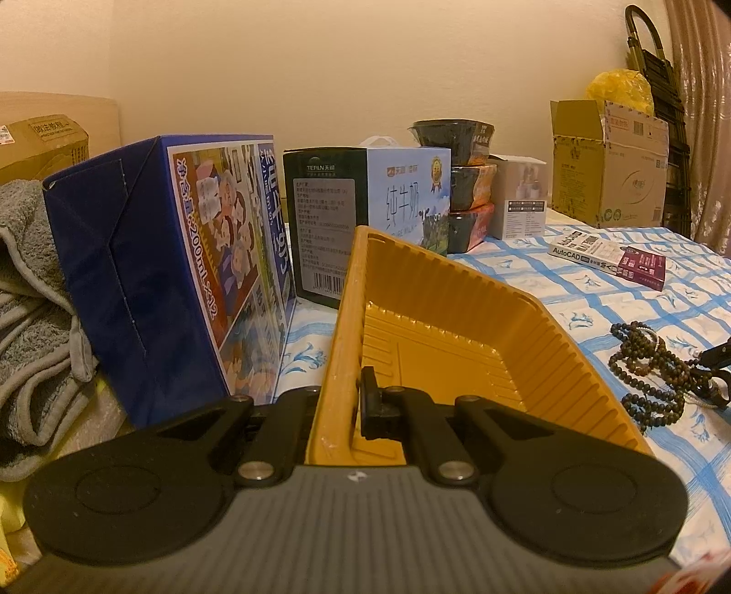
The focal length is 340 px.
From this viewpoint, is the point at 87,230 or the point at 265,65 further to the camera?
the point at 265,65

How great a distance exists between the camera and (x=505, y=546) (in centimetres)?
3.6

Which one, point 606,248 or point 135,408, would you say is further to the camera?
point 606,248

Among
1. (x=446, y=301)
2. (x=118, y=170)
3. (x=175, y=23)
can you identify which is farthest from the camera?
(x=175, y=23)

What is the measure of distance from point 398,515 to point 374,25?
1.364m

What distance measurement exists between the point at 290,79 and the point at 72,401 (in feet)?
3.982

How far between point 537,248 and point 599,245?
16.2 centimetres

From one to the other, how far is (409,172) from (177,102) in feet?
3.553

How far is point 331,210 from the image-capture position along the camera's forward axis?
1.277 feet

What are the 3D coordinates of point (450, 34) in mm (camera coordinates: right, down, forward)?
(366, -978, 1000)

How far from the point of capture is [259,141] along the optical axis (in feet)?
1.006

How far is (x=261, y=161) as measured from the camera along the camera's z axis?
30.6cm

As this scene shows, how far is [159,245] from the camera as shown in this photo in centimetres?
14.5

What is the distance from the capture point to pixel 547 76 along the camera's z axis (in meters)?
1.084

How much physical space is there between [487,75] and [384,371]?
1.337m

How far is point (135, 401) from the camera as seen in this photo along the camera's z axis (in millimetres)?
188

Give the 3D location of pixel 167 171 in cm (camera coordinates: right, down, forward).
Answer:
(-8.5, -5.4, 13.2)

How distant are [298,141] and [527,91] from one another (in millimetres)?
975

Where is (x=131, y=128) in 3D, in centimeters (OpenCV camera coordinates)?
(-87.5, -62.9, 101.2)

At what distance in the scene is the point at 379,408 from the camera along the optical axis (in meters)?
0.100

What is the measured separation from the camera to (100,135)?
871 mm

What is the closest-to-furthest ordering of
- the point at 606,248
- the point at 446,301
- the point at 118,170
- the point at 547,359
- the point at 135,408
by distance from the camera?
the point at 118,170
the point at 135,408
the point at 547,359
the point at 446,301
the point at 606,248

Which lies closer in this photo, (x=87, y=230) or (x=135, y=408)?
(x=87, y=230)
